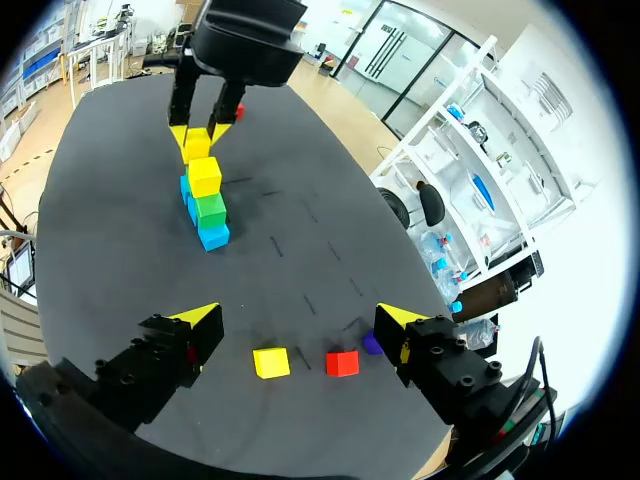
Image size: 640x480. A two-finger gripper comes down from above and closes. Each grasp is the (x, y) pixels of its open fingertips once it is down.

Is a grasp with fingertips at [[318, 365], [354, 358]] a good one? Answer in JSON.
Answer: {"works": true}

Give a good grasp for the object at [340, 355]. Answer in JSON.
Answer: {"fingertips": [[333, 340], [340, 384]]}

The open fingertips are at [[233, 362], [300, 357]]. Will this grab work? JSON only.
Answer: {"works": true}

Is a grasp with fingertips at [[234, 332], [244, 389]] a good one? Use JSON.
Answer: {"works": false, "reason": "misses"}

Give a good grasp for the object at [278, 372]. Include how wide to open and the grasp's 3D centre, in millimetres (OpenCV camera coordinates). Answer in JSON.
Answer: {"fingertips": [[245, 364], [289, 358]], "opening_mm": 51, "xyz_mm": [-43, 142, 201]}

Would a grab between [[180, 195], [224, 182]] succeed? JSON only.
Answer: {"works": true}

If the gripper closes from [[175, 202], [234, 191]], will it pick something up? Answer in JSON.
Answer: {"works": true}

